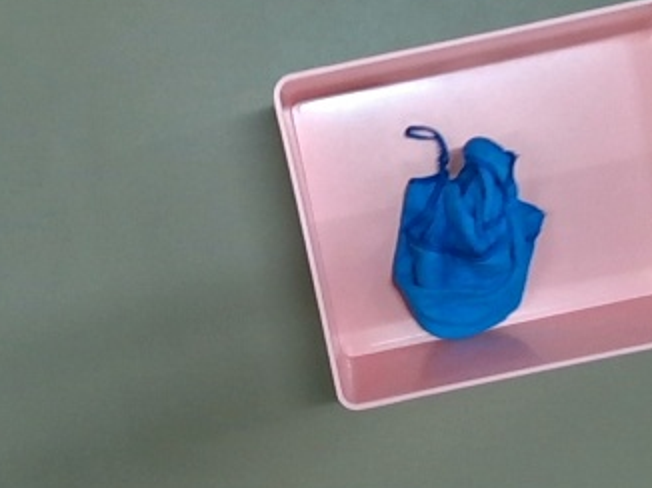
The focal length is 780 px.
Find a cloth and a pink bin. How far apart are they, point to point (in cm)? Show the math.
Cloth: pixel (467, 237), depth: about 61.4 cm
Pink bin: pixel (623, 107), depth: about 61.7 cm
Gap across the image: about 16.4 cm
Depth gap = 61.7 - 61.4 = 0.3 cm
Distance = sqrt(gap across the image^2 + depth gap^2) = sqrt(16.4^2 + 0.3^2) = 16.4 cm
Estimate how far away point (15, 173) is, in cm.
63.1
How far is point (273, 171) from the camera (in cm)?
62.8
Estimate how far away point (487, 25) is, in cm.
60.8
